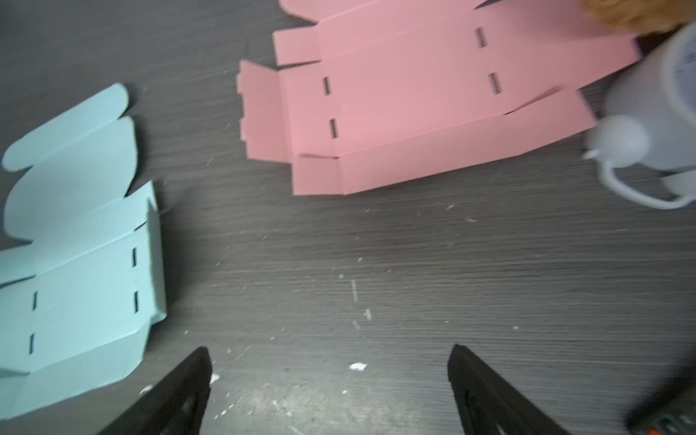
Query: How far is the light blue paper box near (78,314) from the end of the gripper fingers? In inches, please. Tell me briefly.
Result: That's about 13.3 inches.
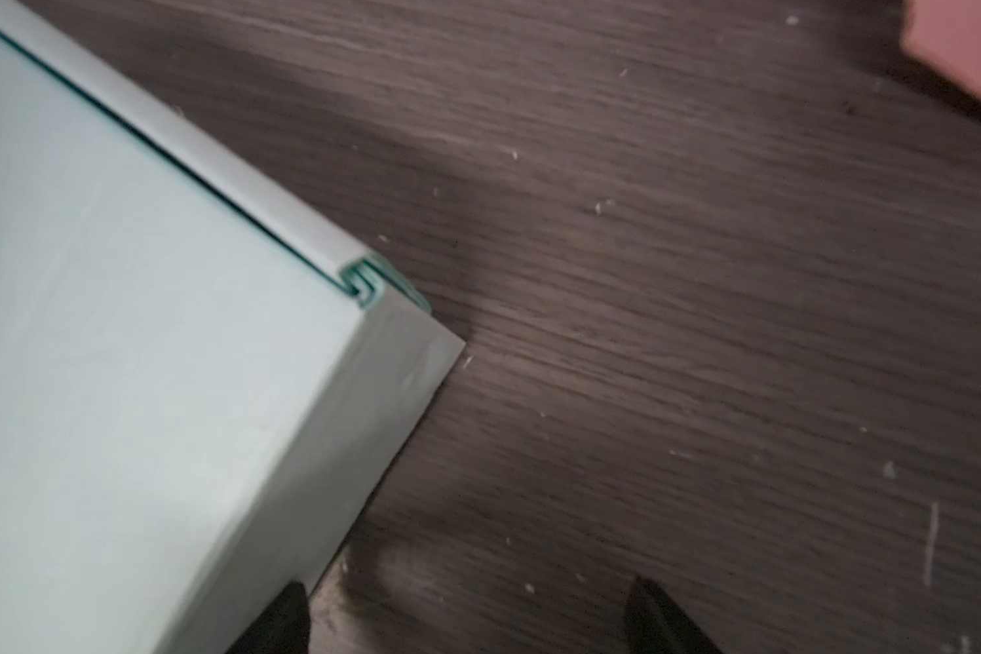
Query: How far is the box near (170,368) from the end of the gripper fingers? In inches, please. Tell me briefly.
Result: That's about 2.8 inches.
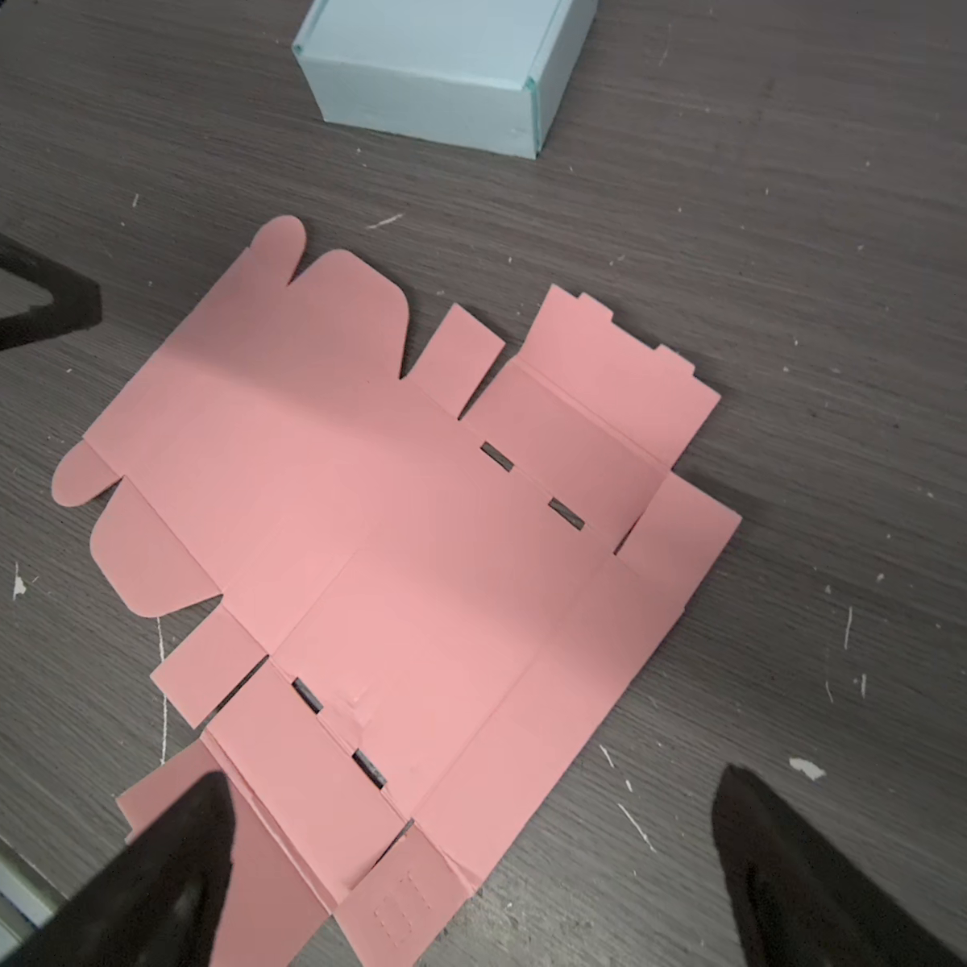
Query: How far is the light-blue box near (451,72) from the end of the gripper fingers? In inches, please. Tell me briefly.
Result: That's about 12.8 inches.
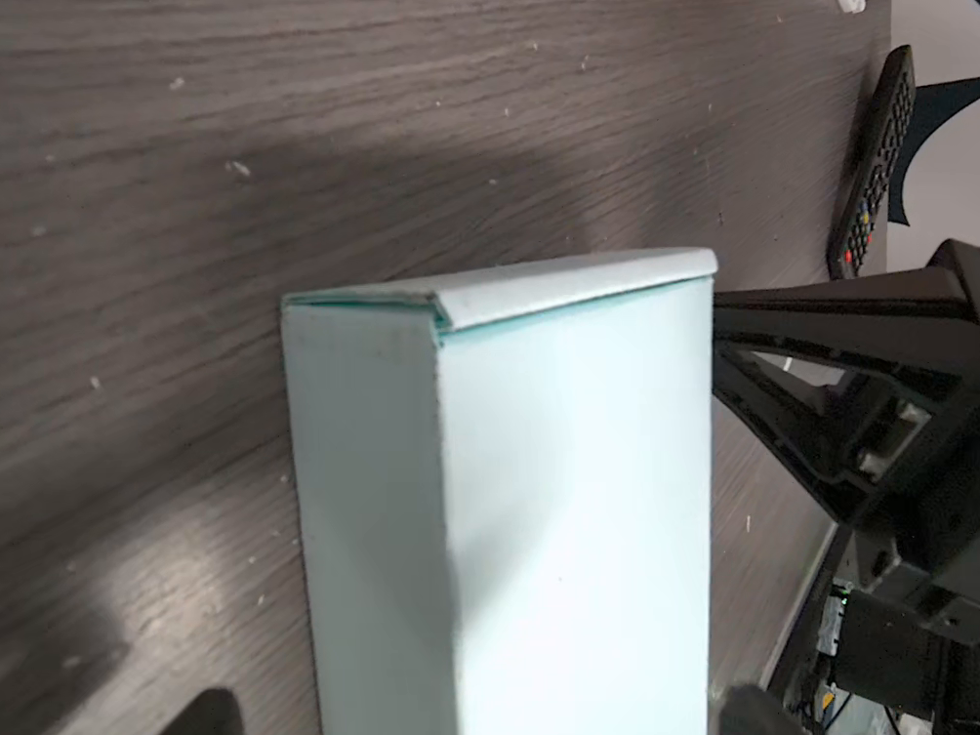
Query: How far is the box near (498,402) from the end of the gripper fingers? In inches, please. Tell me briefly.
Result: That's about 1.8 inches.
